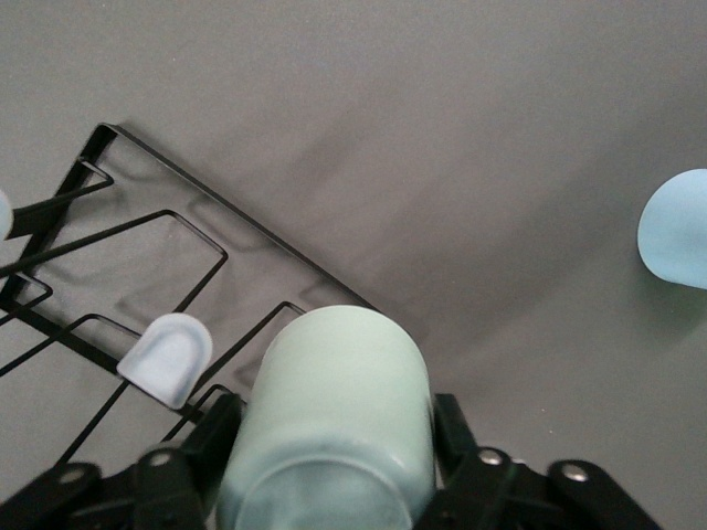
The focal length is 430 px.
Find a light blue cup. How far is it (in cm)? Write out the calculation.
Position in the image: (675, 226)
Opposite edges: (672, 178), (672, 282)
Apparent size = 282 − 178 = 104 px
Actual size ≈ 6.7 cm
Depth = focal length × actual size ÷ apparent size = 430 × 6.7 ÷ 104 = 27.7 cm
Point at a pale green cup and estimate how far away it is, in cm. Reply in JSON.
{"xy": [330, 420], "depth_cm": 11.1}
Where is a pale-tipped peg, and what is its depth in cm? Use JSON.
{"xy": [166, 359], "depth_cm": 13.0}
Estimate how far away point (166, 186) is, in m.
0.257
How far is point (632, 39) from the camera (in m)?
0.255
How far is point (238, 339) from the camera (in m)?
0.282
